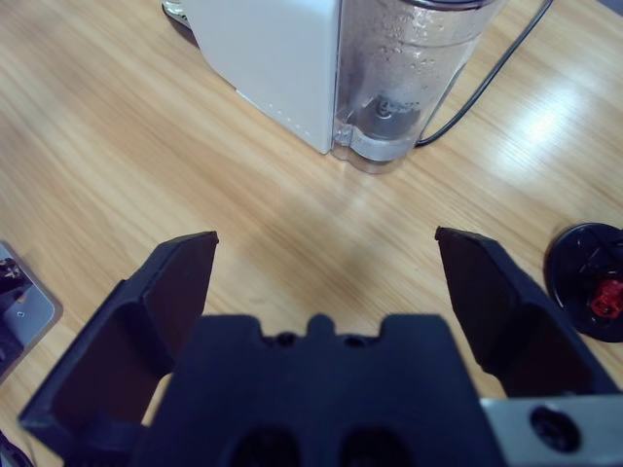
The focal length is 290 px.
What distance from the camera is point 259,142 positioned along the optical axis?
0.297m

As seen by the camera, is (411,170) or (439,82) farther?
(411,170)

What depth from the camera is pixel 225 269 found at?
0.265 m

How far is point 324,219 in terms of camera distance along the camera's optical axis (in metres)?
0.278

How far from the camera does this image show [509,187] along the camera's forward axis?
28.7 centimetres

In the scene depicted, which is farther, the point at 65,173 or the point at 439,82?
the point at 65,173

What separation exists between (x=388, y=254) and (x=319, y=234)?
67mm

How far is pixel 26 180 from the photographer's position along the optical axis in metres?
0.285

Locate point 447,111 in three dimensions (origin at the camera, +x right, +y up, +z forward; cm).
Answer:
(13.6, 14.5, 30.7)

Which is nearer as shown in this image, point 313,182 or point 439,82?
point 439,82

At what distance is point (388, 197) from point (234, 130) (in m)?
0.173

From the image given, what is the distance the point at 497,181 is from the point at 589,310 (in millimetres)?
140

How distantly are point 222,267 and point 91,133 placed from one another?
20.5cm

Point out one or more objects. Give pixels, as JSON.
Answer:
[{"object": "black cable", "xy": [485, 84]}]

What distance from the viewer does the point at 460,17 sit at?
0.133 metres

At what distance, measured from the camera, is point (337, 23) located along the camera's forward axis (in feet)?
0.531

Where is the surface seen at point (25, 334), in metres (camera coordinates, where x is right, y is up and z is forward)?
(-0.253, -0.075, 0.241)

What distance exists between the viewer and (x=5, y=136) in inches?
11.73
